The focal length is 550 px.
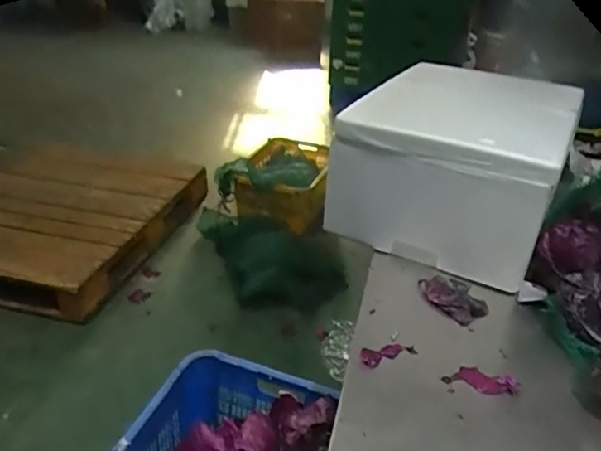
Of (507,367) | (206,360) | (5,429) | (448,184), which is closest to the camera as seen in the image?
(507,367)

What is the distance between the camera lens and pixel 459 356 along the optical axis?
0.862 metres

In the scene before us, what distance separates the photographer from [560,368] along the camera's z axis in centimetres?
85.7

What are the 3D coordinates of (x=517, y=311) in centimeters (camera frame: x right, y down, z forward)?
(38.7, 15.3, 97.4)

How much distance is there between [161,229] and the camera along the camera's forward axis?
7.323 feet

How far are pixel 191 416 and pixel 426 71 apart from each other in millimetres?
899

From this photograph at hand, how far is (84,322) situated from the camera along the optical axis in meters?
1.859

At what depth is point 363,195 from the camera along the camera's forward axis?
1.071m

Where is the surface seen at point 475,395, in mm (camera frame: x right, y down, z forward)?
(257, 248, 802)

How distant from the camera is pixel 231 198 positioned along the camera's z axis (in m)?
2.263

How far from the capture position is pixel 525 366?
2.797 ft

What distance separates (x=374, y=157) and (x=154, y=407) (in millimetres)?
615

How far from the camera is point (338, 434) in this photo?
2.379 feet

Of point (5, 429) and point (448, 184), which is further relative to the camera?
point (5, 429)

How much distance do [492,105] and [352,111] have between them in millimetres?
384

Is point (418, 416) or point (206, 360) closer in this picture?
point (418, 416)

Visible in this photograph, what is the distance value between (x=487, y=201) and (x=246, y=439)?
0.605 metres

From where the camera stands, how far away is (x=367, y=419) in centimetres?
74.8

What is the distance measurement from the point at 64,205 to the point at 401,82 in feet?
5.268

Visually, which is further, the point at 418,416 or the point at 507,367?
the point at 507,367

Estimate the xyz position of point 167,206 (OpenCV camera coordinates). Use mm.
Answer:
(-555, -81, 2282)

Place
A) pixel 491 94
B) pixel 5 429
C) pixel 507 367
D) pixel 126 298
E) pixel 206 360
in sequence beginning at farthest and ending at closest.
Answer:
pixel 126 298, pixel 5 429, pixel 491 94, pixel 206 360, pixel 507 367

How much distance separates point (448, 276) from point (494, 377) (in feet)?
0.807
